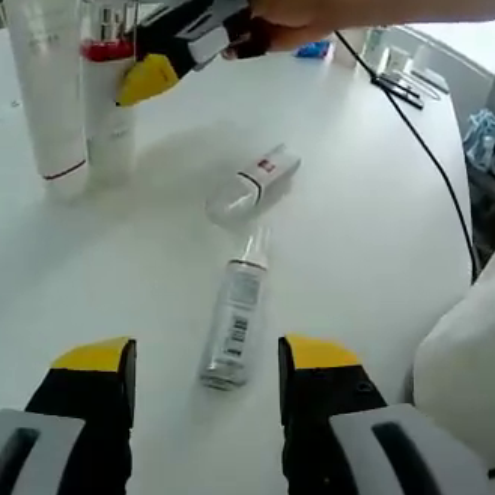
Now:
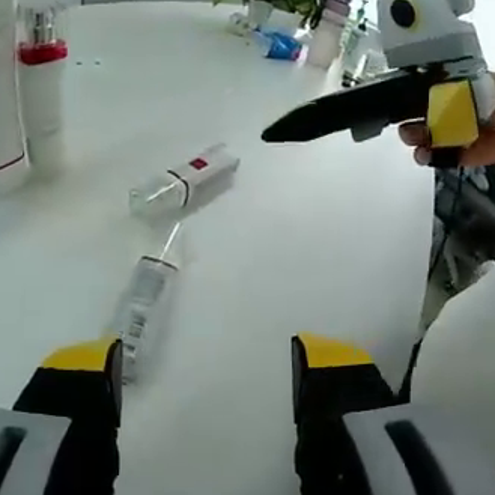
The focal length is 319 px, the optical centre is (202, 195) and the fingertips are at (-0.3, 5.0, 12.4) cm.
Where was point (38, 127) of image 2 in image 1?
[105, 129]
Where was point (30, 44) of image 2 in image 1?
[97, 40]
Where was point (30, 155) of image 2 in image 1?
[92, 160]
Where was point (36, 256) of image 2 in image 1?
[112, 266]
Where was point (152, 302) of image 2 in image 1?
[252, 305]
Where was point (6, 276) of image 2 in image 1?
[80, 289]
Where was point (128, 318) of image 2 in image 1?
[228, 322]
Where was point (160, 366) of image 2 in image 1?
[258, 369]
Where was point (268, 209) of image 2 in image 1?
[330, 208]
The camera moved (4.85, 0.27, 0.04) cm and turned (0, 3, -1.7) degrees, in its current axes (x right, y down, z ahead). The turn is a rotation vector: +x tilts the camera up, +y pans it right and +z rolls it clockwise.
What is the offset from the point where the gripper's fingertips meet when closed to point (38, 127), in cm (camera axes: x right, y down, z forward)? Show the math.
In image 1: (105, 129)
Lens distortion: too large to triangulate
Depth ≈ 24.4 cm
Right of the camera ≈ -14.1 cm
Down from the camera ≈ -5.9 cm
Offset = (right, down, depth) - fingertips = (-14.1, -5.9, 24.4) - (-0.3, 5.0, 12.4) = (-13.8, -10.9, 12.0) cm
Between the fingers? no
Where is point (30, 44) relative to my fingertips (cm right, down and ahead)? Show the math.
In image 1: (97, 40)
Lens distortion: too large to triangulate
Depth ≈ 20.1 cm
Right of the camera ≈ -13.3 cm
Down from the camera ≈ -11.7 cm
Offset = (right, down, depth) - fingertips = (-13.3, -11.7, 20.1) - (-0.3, 5.0, 12.4) = (-13.0, -16.7, 7.7) cm
Between the fingers? no
